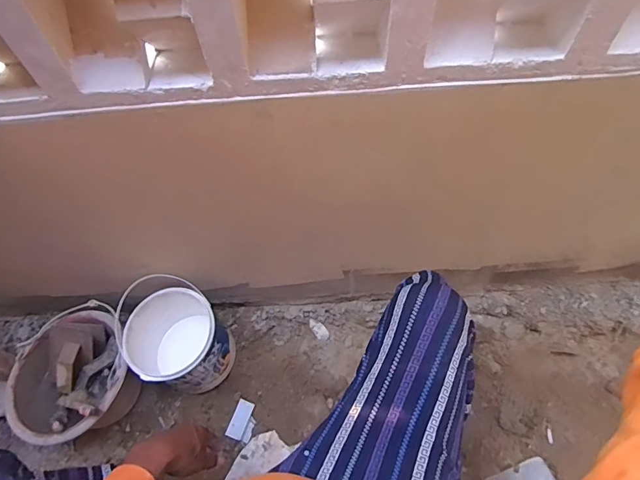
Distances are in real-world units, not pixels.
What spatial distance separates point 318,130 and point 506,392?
768 mm

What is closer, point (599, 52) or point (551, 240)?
point (599, 52)

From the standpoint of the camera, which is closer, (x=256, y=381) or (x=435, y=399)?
(x=435, y=399)

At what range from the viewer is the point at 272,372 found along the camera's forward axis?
99.8 cm

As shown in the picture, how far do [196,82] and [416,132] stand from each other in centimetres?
53.7

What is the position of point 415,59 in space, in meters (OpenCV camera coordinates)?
(0.109, -0.207, 0.477)

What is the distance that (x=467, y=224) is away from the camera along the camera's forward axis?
90.9cm

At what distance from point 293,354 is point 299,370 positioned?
0.130ft

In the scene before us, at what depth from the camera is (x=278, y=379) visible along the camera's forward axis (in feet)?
3.270

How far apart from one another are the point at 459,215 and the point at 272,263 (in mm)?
432

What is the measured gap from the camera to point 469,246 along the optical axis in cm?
90.9

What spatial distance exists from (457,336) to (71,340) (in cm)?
74.7

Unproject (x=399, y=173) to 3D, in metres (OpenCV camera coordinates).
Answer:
(0.177, -0.148, 0.927)

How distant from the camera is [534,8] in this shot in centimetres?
49.6

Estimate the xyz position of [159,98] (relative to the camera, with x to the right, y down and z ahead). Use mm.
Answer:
(-198, -174, 506)

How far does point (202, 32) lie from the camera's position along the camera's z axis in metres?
0.437

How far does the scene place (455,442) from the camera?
0.532 meters

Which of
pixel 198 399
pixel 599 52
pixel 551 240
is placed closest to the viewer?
pixel 599 52

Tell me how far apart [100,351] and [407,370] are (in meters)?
0.687

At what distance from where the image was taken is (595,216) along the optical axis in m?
0.819

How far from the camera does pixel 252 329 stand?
1005mm

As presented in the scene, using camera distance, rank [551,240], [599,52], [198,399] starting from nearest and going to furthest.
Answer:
[599,52], [551,240], [198,399]

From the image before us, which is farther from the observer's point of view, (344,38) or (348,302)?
(348,302)
